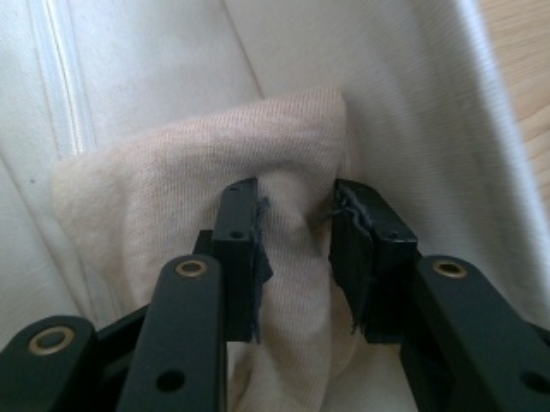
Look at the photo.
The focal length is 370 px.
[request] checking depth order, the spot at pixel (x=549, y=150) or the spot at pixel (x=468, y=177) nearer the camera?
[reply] The spot at pixel (x=468, y=177).
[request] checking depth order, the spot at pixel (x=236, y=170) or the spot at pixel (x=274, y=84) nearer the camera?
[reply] The spot at pixel (x=236, y=170).
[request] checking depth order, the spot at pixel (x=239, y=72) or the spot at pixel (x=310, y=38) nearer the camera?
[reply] The spot at pixel (x=310, y=38).
